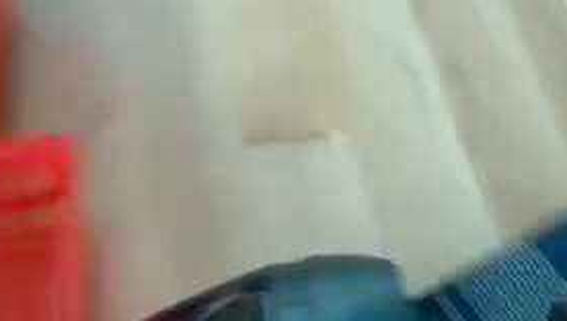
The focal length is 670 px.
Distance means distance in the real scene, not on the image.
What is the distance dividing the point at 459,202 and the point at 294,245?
7.6cm

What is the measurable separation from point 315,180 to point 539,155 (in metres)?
0.11

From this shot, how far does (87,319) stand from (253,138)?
4.14 inches

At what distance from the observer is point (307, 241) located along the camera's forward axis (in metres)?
0.28

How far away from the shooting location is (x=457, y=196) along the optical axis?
29.2 cm

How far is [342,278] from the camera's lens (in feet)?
0.71

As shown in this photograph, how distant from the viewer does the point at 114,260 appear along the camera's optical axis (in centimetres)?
27.9

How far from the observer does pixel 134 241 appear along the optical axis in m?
0.28

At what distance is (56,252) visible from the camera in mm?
275

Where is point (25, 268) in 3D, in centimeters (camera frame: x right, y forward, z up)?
(-10.2, 27.3, -4.4)

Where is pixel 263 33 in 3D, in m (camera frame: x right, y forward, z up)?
(-0.009, 0.339, 0.062)

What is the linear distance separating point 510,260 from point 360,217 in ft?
0.23

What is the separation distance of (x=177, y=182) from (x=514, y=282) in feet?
0.49

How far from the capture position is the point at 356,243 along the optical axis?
0.919 feet

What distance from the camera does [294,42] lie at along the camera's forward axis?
33.7cm

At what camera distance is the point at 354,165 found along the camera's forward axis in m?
0.30

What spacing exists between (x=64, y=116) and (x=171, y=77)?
0.168ft

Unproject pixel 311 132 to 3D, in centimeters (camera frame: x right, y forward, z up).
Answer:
(1.4, 31.0, 1.2)
